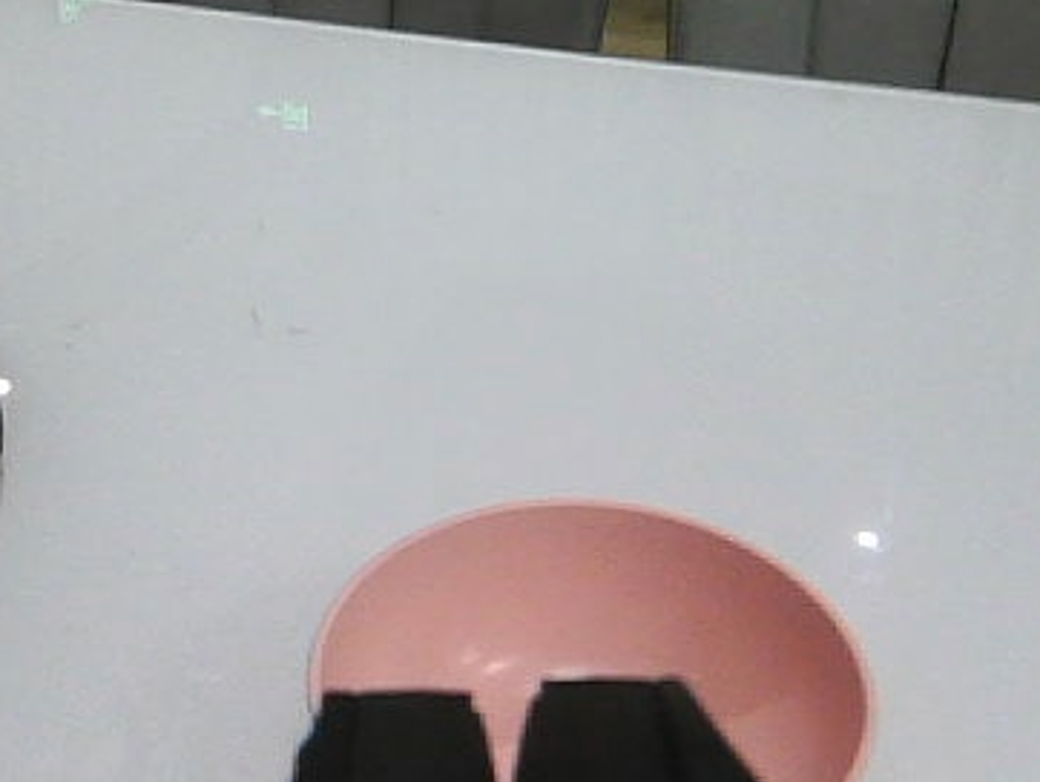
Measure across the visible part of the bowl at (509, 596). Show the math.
Actual size ~ 13.3 cm
Edges: (323, 630), (869, 682)
Apparent size = sqrt((869 - 323)**2 + (682 - 630)**2) = 548 px
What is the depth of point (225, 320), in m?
0.60
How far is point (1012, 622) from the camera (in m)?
0.44
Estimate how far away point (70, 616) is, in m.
0.44
